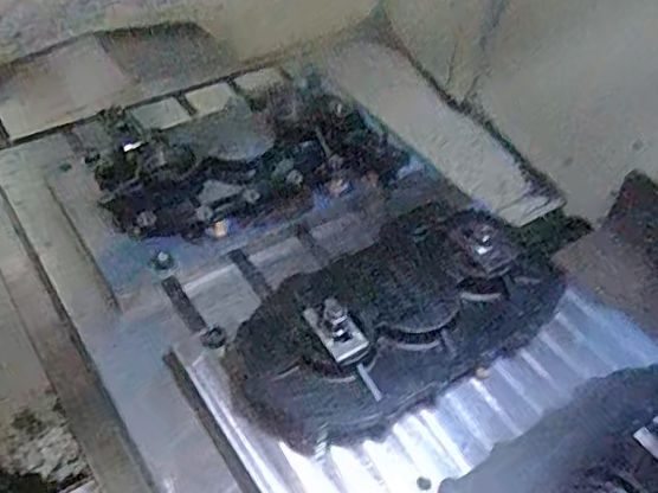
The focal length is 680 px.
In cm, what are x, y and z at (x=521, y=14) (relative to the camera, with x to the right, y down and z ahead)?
(51.7, -62.2, 182.3)

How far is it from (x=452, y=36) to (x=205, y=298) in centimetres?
131.3

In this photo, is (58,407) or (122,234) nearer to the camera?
(122,234)

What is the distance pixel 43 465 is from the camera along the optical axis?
1.251m

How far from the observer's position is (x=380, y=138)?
975 mm

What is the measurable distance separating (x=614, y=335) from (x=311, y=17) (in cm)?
139.0

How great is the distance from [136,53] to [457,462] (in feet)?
4.362

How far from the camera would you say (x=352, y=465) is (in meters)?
0.692

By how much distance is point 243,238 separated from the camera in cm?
91.5

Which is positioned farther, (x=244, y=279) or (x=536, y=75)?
(x=536, y=75)

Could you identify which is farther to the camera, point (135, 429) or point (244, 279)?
point (244, 279)

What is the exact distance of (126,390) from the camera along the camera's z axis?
779 mm

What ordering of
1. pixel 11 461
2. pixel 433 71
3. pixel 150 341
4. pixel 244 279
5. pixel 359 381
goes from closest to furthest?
pixel 359 381 → pixel 150 341 → pixel 244 279 → pixel 11 461 → pixel 433 71

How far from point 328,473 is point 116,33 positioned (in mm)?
1278

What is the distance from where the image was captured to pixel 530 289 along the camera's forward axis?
806 millimetres

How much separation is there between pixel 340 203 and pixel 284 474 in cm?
41.3

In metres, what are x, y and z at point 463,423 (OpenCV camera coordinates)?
(0.145, 0.191, 0.734)

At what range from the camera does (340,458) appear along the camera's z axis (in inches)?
27.32

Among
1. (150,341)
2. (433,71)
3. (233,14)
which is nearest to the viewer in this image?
(150,341)

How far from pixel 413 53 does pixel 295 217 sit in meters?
1.180

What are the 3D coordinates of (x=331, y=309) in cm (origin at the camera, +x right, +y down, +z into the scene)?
(0.3, 6.6, 70.5)

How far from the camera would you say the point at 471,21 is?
6.156 ft

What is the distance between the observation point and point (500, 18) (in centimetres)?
184.6
